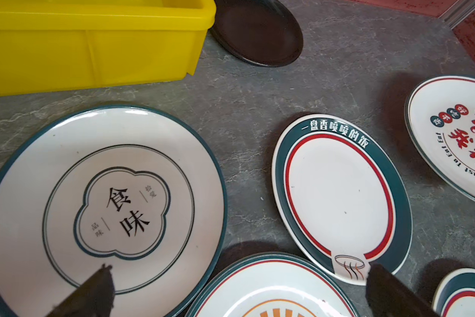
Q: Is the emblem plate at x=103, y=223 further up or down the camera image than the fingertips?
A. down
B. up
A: B
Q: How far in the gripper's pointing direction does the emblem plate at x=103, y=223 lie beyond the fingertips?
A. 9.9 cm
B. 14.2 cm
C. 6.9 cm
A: A
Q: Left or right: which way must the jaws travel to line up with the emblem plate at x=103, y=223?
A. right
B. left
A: B
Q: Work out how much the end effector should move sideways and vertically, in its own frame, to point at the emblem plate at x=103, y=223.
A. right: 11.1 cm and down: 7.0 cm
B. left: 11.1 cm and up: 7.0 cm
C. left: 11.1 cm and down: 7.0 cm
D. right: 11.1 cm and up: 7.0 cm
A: C
